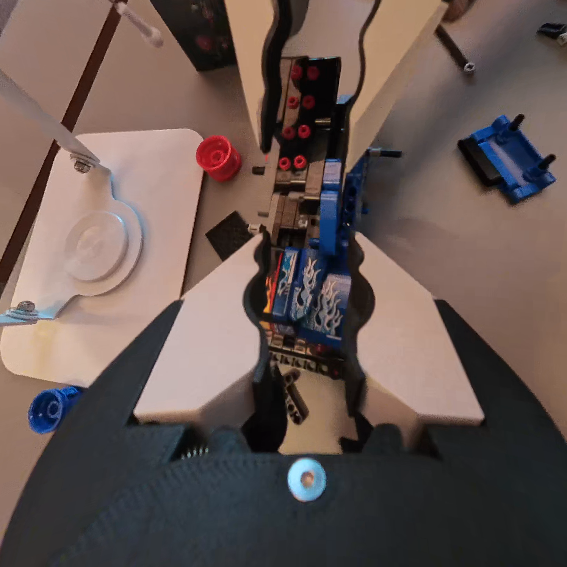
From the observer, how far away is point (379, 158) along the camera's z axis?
21.9 cm

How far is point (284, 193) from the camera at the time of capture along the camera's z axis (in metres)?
0.155

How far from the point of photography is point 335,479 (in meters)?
0.051

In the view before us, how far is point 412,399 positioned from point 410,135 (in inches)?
8.45

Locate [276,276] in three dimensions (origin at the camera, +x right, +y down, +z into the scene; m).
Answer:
(-0.003, -0.004, 0.160)

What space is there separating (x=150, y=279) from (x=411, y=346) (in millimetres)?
231

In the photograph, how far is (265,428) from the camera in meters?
0.207

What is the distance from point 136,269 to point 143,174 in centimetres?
8.8

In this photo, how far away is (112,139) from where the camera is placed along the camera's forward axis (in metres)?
0.299

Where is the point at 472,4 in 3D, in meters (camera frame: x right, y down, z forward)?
(0.149, -0.219, 0.215)

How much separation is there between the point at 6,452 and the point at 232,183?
0.936ft

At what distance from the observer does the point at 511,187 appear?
0.597ft

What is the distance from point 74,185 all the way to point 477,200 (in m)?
0.347

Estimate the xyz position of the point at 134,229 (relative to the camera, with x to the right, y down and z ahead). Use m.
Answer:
(-0.123, -0.047, 0.267)

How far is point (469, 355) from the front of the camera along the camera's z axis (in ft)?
0.237

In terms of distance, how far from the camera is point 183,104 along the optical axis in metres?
0.285

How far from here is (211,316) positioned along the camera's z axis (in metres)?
0.090

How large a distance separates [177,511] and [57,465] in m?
0.027
